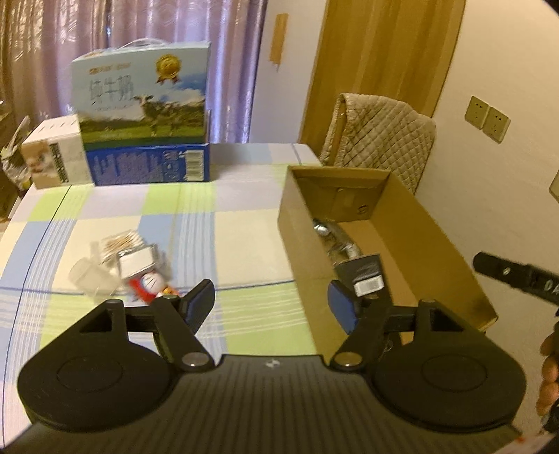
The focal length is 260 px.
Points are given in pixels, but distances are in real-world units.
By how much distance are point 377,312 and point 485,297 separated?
30.7cm

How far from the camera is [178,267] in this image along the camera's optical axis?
39.3 centimetres

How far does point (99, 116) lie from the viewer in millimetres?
399

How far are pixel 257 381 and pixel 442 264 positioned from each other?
0.40 metres

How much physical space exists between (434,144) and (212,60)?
1.16 m

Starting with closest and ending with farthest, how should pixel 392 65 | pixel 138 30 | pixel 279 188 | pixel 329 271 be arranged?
1. pixel 329 271
2. pixel 279 188
3. pixel 392 65
4. pixel 138 30

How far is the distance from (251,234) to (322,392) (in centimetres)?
42.3

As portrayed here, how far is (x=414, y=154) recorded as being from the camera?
800 mm

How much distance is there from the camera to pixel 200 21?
1.04m

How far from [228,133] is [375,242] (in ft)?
4.13

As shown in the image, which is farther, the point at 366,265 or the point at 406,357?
the point at 366,265

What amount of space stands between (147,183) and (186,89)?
22.8 centimetres

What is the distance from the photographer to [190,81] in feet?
1.33

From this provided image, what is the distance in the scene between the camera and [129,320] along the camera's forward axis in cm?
8.3

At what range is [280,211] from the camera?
0.46m

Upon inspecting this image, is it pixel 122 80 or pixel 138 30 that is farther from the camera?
pixel 138 30

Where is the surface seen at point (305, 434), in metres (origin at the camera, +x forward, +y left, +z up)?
(0.037, -0.006, -0.041)

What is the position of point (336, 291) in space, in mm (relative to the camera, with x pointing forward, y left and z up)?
(128, -33, -36)

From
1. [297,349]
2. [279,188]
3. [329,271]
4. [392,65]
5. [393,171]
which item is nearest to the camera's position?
[329,271]

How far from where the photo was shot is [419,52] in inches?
23.75

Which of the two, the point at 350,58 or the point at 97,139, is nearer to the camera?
the point at 97,139

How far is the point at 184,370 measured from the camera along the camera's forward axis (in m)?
0.06

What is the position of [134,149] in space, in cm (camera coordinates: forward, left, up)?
(46.6, 28.1, 14.7)
